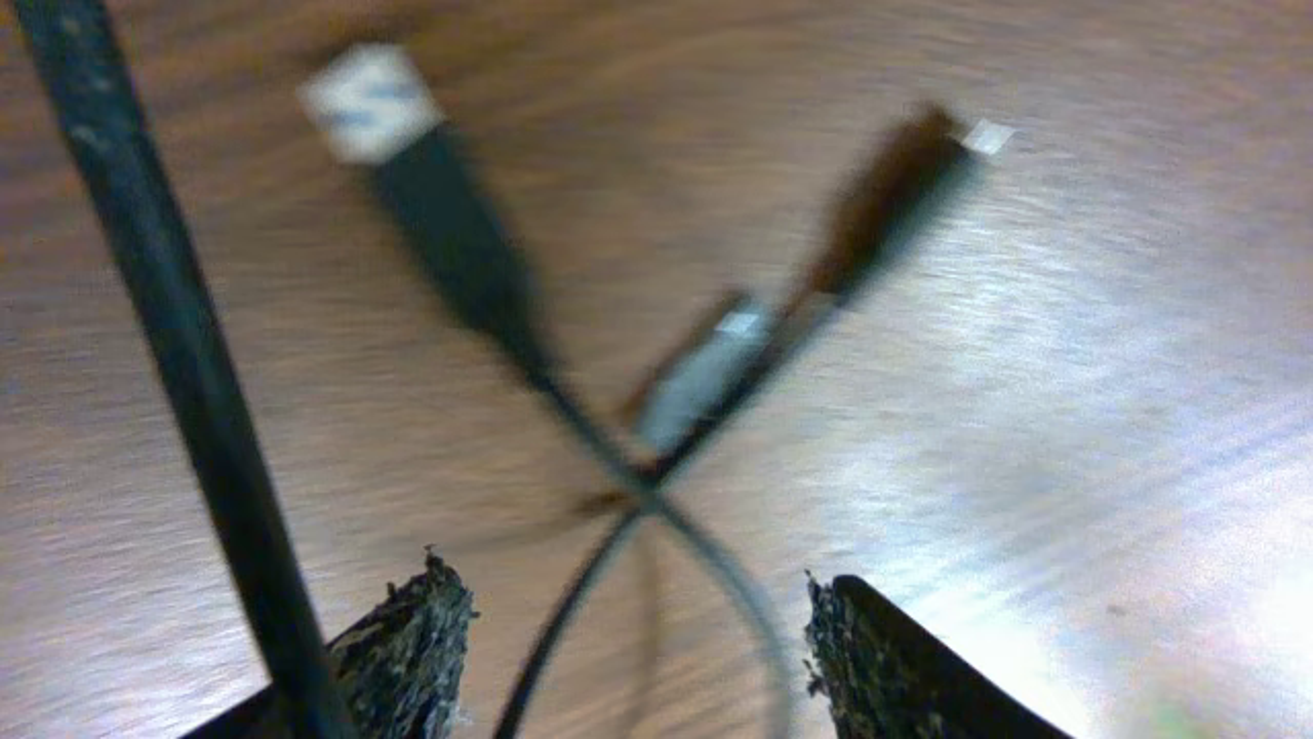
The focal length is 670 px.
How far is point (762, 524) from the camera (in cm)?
15.0
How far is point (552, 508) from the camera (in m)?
0.13
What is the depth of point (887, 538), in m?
0.16
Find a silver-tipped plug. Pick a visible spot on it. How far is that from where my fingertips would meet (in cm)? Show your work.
Where the fingertips would meet: at (651, 606), depth: about 9.5 cm
Silver-tipped plug: at (380, 103), depth: about 9.6 cm
Ahead = object depth - fingertip depth = 9.6 - 9.5 = 0.1 cm
Right of the fingertips: about -3.9 cm
Down from the fingertips: about -7.2 cm
Total distance = sqrt(ahead^2 + right^2 + down^2) = sqrt(0.1^2 + (-3.9)^2 + (-7.2)^2) = 8.2 cm
